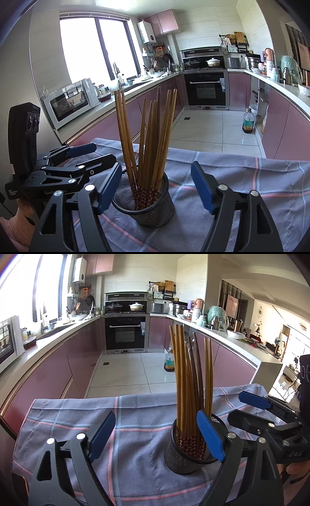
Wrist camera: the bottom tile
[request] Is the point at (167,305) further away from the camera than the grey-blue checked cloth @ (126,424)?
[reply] yep
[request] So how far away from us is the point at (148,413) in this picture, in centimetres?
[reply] about 28.5 centimetres
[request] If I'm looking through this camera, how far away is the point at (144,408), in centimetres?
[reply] about 29.6 centimetres
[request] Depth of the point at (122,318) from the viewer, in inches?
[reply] about 74.9 inches
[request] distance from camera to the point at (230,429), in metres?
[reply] about 0.251 metres
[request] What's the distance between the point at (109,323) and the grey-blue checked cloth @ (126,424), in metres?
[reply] about 2.128 metres
